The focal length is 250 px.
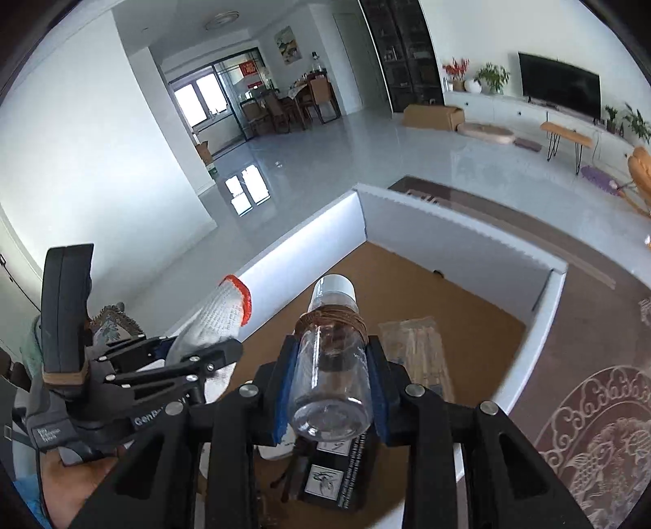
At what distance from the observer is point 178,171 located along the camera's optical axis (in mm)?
1497

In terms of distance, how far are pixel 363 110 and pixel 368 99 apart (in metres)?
0.219

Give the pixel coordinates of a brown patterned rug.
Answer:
(590,415)

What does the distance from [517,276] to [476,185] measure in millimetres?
1515

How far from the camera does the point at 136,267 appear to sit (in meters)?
1.530

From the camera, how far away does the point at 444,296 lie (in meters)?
0.304

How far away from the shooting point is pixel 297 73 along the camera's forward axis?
3349mm

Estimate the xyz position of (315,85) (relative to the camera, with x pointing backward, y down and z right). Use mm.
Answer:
(-2995, -2853, -216)

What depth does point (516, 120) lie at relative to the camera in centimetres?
156.6

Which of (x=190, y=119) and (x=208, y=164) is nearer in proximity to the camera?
(x=208, y=164)

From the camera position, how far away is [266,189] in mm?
2139

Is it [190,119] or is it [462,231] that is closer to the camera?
[462,231]

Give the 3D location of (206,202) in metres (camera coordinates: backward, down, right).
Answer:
(-2.478, -0.799, -1.390)

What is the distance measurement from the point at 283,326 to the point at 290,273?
0.075 metres

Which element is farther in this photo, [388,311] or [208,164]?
[208,164]

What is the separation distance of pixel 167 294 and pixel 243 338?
155.4 centimetres

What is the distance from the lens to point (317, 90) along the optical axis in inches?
120.44

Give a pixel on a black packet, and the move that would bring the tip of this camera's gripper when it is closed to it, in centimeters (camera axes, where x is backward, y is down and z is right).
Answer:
[338,476], offset (-3.9, 14.6, 0.7)

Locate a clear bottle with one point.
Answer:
(332,366)

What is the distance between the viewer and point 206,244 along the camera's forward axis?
1.782 metres
